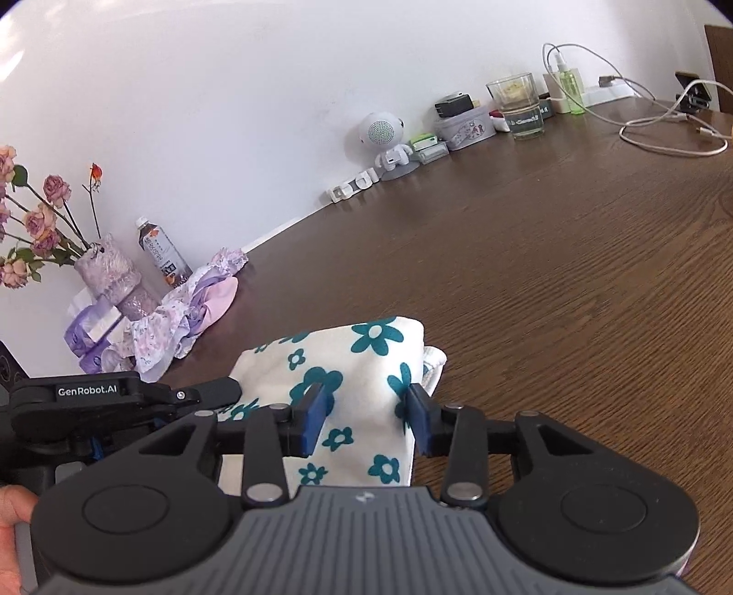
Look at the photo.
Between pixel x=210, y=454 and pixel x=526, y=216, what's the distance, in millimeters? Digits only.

321

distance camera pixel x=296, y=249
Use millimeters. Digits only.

549

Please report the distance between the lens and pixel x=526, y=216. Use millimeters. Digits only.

297

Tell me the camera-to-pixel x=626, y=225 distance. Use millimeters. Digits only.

214

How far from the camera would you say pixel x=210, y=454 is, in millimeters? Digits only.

72

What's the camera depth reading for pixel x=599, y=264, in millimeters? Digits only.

202

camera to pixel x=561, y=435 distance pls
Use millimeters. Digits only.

71

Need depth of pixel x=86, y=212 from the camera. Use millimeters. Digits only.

580

